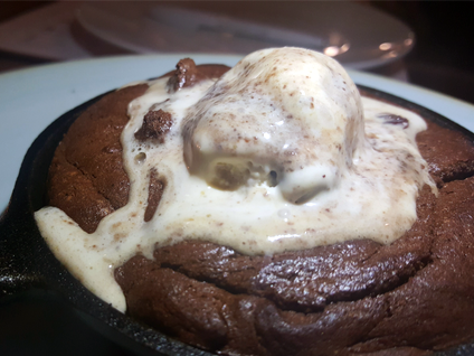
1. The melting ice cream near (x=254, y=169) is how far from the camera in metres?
0.157 m
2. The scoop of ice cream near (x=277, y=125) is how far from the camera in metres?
0.159 m
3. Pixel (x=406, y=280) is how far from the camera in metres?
0.145 m
